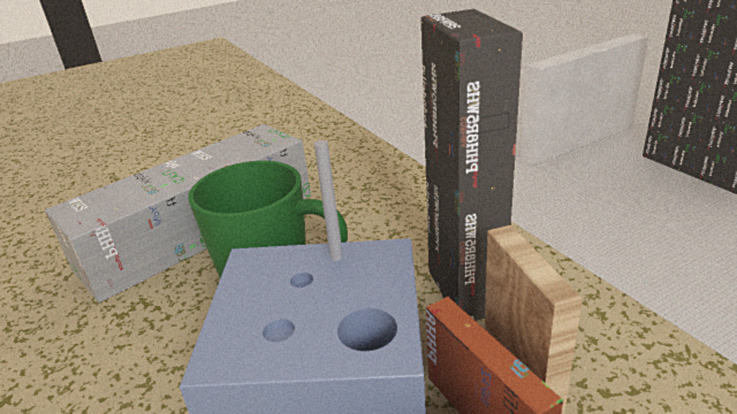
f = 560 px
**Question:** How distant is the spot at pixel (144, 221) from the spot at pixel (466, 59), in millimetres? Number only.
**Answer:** 247

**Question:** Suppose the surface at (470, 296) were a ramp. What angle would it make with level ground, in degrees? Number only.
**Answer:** 90

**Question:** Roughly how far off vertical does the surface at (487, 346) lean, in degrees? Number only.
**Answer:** 90

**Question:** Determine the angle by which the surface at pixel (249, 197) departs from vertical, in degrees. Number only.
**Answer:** 5

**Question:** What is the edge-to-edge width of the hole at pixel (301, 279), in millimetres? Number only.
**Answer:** 12

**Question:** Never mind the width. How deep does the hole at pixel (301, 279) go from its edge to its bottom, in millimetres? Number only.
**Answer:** 6

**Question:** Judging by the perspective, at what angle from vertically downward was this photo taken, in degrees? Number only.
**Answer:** 59

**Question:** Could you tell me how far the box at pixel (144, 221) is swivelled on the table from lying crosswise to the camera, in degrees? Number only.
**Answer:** 43

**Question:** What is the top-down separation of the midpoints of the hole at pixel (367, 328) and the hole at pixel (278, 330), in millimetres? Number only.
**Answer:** 41

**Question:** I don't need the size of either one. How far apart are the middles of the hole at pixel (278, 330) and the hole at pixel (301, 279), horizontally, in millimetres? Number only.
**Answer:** 37

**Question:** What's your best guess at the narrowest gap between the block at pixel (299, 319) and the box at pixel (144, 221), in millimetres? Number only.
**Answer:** 94

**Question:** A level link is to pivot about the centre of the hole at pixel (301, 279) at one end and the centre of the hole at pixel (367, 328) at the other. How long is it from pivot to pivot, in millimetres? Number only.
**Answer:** 51

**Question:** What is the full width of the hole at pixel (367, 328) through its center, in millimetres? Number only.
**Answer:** 27

